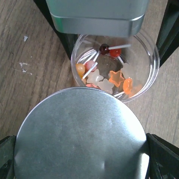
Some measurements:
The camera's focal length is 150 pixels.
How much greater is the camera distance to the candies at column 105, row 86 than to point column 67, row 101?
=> around 10.1 centimetres
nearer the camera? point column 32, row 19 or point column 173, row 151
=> point column 173, row 151
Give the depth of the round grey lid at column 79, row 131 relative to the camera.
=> around 8.6 centimetres
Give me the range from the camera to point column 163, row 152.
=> around 7.5 centimetres
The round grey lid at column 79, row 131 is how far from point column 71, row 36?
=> around 10.4 centimetres
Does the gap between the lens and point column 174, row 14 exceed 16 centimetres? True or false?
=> false
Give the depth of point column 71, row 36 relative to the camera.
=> around 15.2 centimetres
